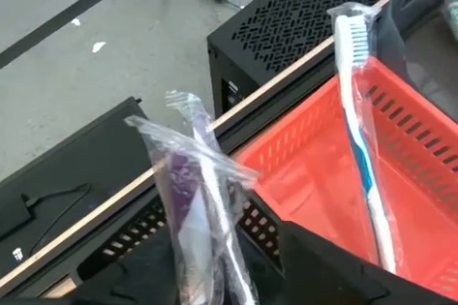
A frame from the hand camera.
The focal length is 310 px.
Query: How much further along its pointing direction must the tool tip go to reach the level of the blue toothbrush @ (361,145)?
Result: roughly 85 mm
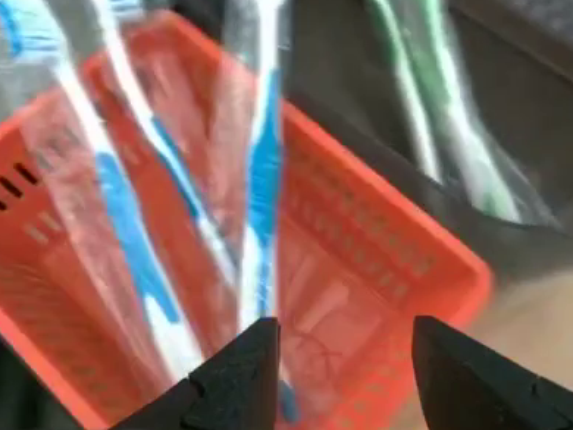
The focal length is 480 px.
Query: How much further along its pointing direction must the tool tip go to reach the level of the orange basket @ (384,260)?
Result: roughly 68 mm
